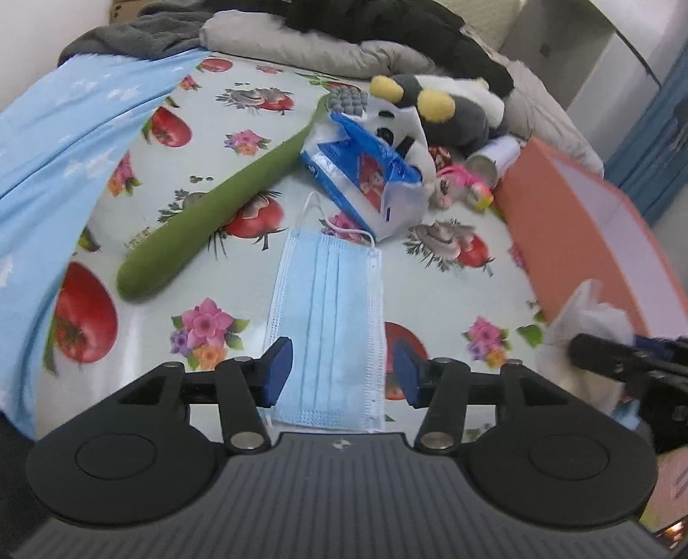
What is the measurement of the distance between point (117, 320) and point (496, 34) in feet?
7.561

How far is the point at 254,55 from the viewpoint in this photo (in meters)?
0.544

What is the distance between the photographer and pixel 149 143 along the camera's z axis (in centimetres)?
28.7

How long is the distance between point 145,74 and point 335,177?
45.1 cm

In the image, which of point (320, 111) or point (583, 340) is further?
point (320, 111)

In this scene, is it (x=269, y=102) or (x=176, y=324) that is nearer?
(x=176, y=324)

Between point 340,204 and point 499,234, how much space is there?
0.232m

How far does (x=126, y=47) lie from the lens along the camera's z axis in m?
0.462

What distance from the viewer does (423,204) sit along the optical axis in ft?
1.110

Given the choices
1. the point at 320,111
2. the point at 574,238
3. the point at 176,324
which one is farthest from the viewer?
the point at 320,111

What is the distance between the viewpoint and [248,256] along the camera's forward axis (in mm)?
273

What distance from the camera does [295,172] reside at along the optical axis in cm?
36.4

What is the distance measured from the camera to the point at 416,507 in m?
0.041

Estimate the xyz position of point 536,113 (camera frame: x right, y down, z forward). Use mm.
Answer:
(543, -442, 707)

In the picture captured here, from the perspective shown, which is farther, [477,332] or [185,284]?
[477,332]

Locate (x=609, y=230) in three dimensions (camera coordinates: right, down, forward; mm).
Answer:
(546, -83, 490)

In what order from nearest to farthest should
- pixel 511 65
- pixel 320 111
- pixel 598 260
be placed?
pixel 598 260 → pixel 320 111 → pixel 511 65

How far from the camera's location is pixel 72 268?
6.36 inches

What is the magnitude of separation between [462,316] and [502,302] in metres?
0.066

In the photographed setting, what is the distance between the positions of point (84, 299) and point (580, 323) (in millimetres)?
311

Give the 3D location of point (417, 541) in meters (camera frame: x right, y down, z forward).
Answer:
(0.011, 0.039, 0.034)

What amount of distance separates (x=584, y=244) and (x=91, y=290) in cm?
46.6

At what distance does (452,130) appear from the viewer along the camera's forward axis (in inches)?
17.28
